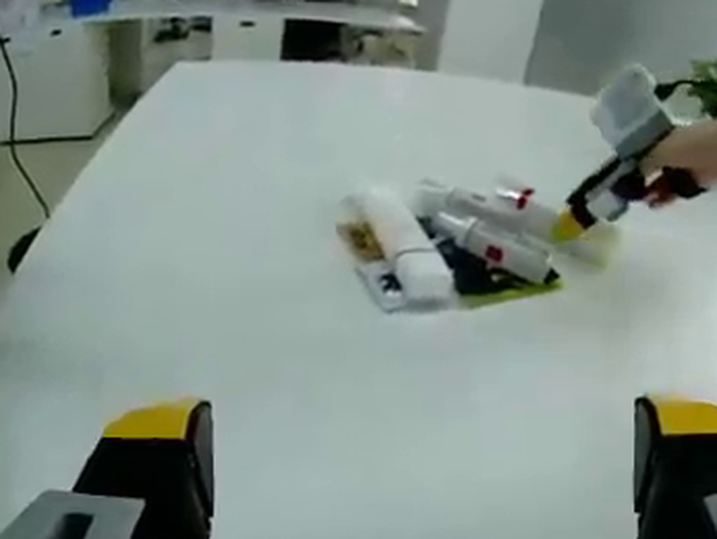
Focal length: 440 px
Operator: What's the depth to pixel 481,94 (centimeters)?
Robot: 99.6 centimeters
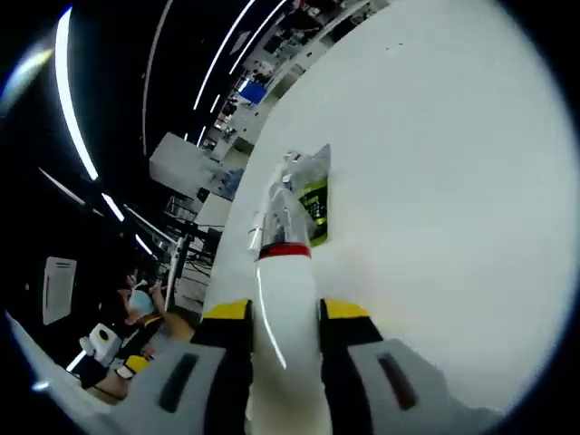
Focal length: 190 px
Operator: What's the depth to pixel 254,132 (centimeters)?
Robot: 266.5 centimeters
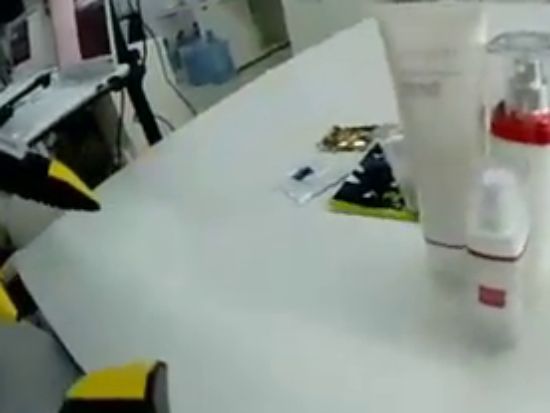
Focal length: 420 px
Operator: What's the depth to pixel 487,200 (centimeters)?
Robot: 16.5 centimeters
